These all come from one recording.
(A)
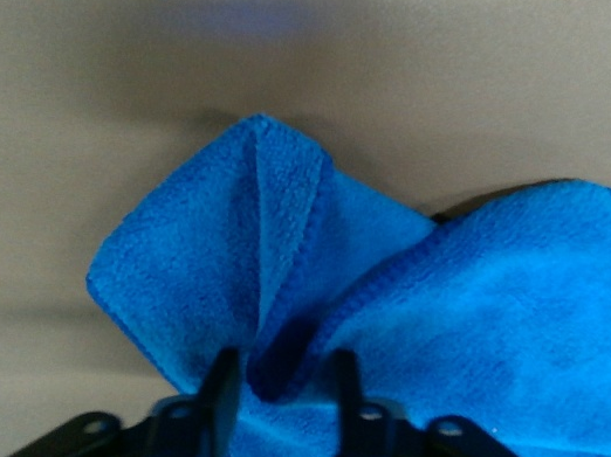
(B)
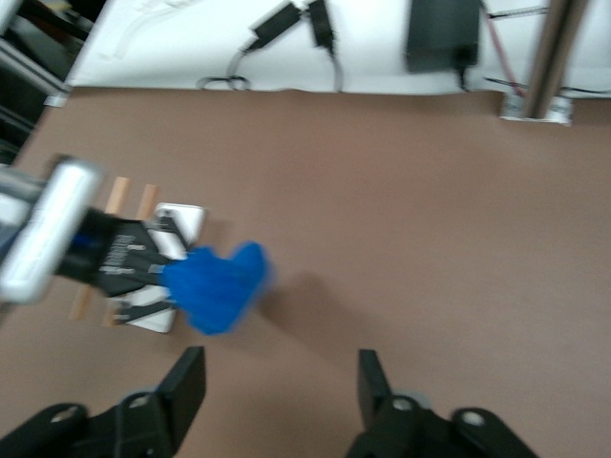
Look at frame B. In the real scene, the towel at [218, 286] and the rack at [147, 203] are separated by 15.2 inches, point to point.
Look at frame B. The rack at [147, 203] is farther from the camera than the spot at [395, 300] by 4.6 inches.
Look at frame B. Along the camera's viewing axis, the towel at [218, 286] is 13.6 inches out.
